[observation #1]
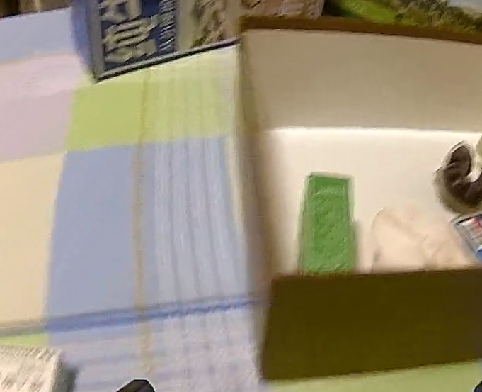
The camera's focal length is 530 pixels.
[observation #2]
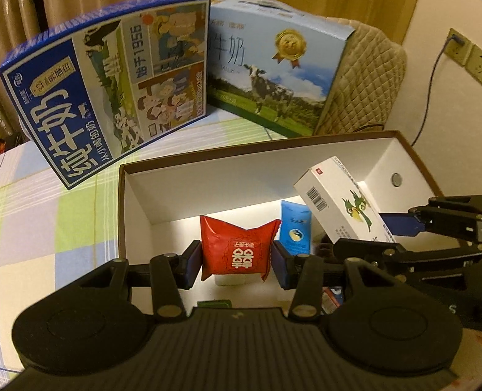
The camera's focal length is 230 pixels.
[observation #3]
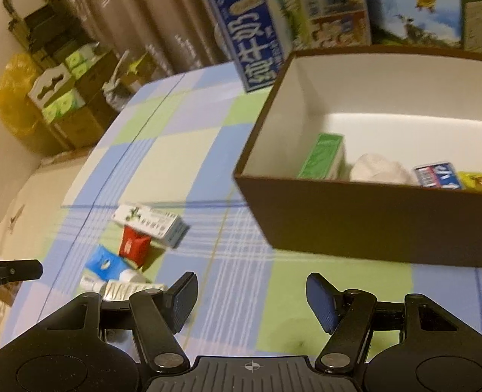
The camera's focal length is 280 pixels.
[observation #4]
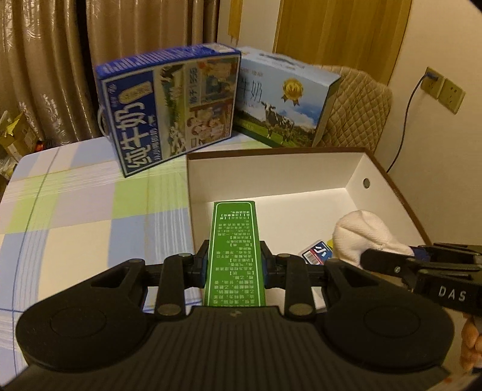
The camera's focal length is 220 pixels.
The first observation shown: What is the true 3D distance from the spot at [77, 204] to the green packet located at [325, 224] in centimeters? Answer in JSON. {"result_cm": 20.4}
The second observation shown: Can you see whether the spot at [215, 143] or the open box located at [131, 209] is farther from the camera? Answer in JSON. {"result": "spot at [215, 143]"}
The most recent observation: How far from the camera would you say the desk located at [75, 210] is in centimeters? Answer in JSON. {"result_cm": 36.1}
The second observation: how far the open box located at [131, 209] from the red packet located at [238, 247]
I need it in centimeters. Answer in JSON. {"result_cm": 11.3}
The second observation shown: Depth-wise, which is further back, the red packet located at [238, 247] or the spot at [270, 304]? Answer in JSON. {"result": "spot at [270, 304]"}
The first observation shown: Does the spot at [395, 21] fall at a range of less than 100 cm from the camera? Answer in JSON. {"result": true}
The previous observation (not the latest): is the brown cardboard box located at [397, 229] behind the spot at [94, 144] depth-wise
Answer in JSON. {"result": false}
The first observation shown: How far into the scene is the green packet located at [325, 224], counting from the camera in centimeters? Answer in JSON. {"result_cm": 33.4}
